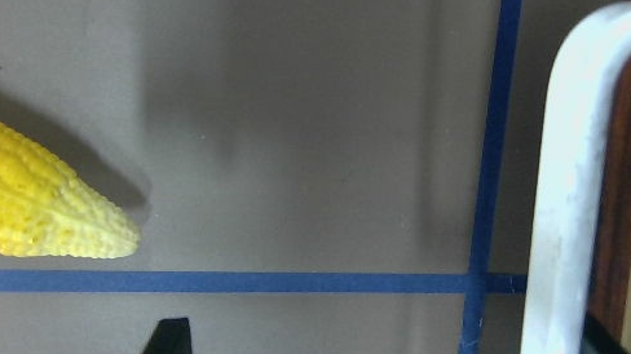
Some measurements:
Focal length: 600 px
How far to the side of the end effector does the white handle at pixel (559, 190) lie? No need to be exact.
About 0.04 m right.
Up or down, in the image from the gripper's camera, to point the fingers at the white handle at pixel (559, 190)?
Looks like up.
